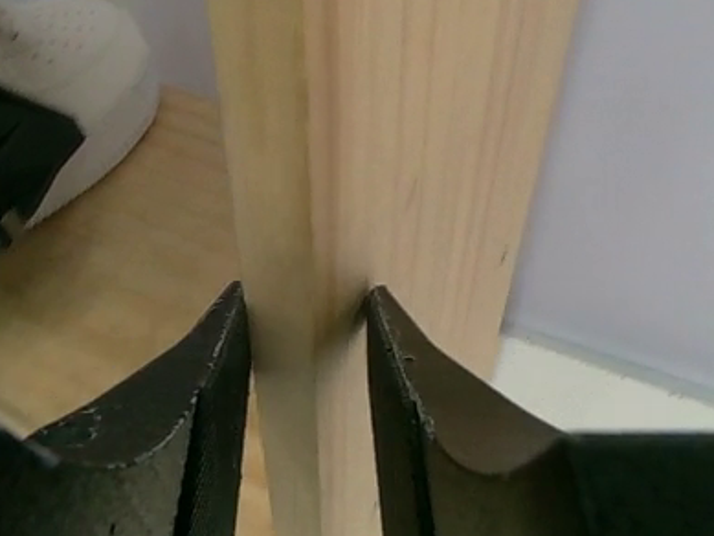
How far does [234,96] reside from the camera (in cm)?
10.7

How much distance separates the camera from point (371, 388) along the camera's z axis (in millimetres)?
94

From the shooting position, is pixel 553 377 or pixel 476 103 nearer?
pixel 476 103

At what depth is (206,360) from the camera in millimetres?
102

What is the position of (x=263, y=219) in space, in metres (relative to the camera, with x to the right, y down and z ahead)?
(-0.016, -0.008, 0.119)

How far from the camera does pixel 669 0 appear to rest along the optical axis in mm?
367

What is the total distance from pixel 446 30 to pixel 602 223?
0.36 meters

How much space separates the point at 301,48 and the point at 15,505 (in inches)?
3.01

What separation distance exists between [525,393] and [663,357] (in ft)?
0.33

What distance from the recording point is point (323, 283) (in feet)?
0.42

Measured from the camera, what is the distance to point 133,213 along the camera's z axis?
0.32 meters

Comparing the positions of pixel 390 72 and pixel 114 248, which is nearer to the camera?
pixel 390 72

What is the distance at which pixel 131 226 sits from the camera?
30.9cm

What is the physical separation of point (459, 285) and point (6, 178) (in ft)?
0.48

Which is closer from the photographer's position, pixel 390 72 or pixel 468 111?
pixel 390 72

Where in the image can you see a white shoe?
(55,48)

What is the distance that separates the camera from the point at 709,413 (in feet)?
1.70

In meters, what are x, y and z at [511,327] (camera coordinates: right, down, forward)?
(0.120, 0.046, 0.575)
